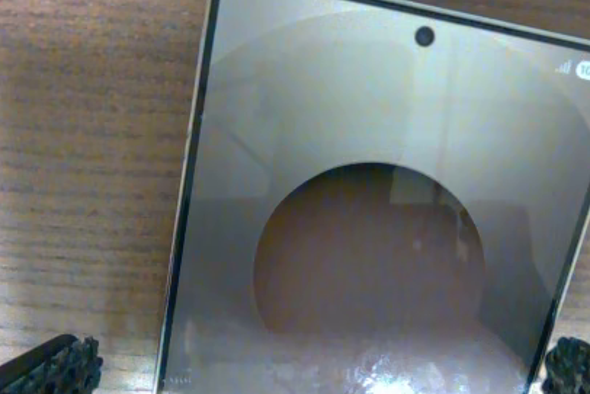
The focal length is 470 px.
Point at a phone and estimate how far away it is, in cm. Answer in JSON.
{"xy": [404, 122], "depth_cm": 9.5}
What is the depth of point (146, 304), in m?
0.103
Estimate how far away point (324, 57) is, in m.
0.092
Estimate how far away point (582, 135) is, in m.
0.097
